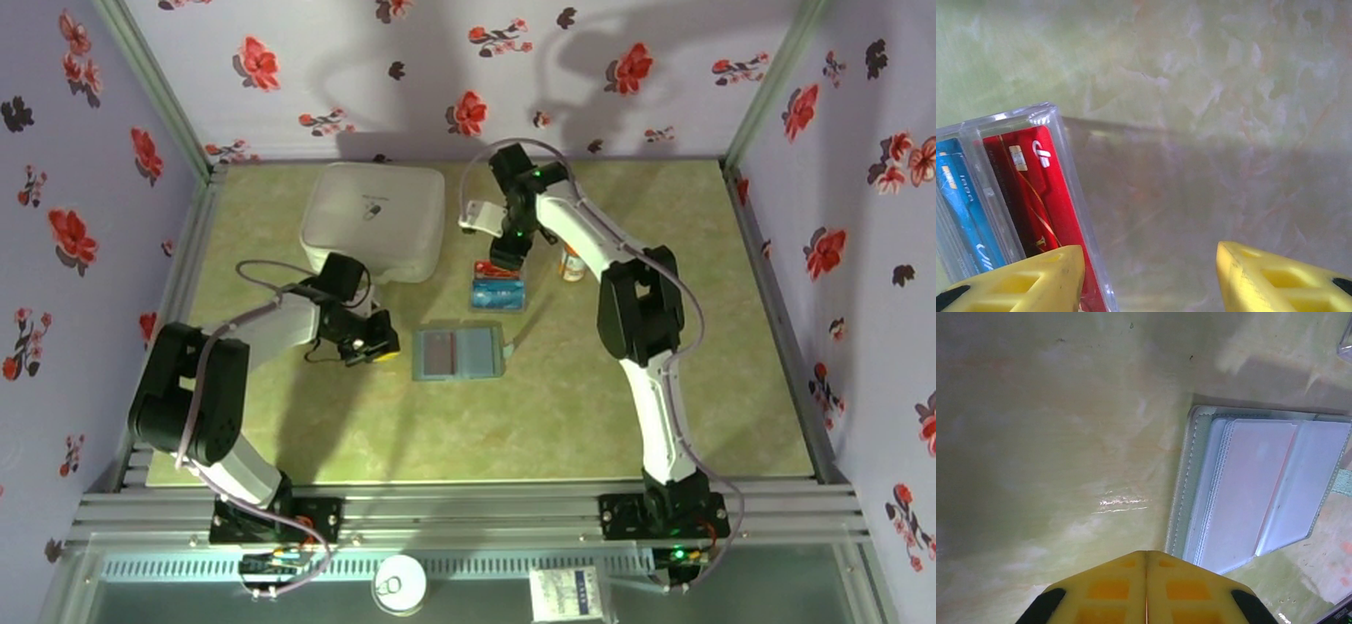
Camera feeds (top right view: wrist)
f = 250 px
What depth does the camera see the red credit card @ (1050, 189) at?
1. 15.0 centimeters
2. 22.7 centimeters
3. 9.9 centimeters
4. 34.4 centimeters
3. 9.9 centimeters
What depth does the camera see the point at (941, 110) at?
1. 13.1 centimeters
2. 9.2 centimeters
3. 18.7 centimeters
1. 13.1 centimeters
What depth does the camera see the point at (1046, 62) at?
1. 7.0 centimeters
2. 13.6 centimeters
2. 13.6 centimeters
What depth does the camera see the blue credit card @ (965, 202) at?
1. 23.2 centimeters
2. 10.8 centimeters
2. 10.8 centimeters
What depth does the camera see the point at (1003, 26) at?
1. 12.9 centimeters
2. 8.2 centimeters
1. 12.9 centimeters
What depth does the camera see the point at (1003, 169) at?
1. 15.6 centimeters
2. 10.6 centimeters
2. 10.6 centimeters
